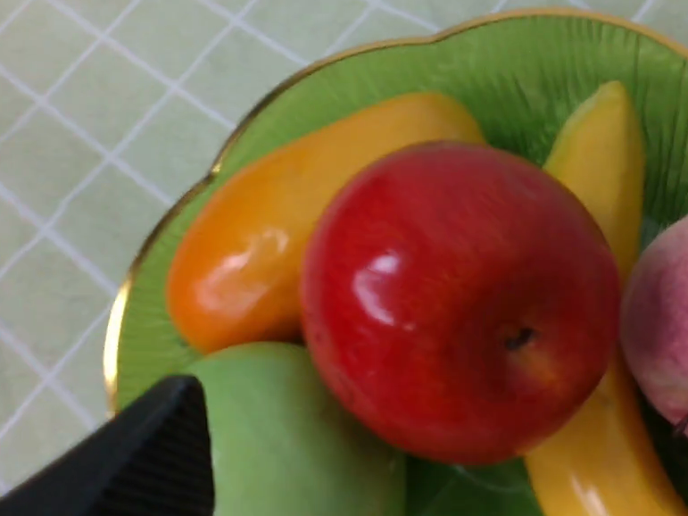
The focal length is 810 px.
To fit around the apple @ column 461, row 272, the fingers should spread 3.1 in.
